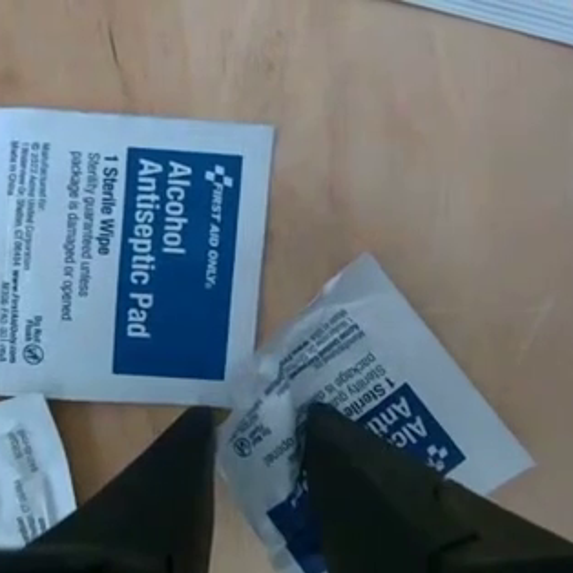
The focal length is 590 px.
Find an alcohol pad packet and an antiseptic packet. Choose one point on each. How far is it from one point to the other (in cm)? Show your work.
Alcohol pad packet: pixel (119, 267), depth ~ 10.4 cm
Antiseptic packet: pixel (6, 495), depth ~ 11.0 cm
Offset in the image plane ~ 4.7 cm
Depth offset = 11.0 - 10.4 = 0.6 cm
Total distance = sqrt(offset in the image plane**2 + depth offset**2) = sqrt(4.7**2 + 0.6**2) = 4.7 cm
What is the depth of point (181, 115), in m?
0.10
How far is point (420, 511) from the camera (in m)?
0.07
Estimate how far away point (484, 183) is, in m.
0.10
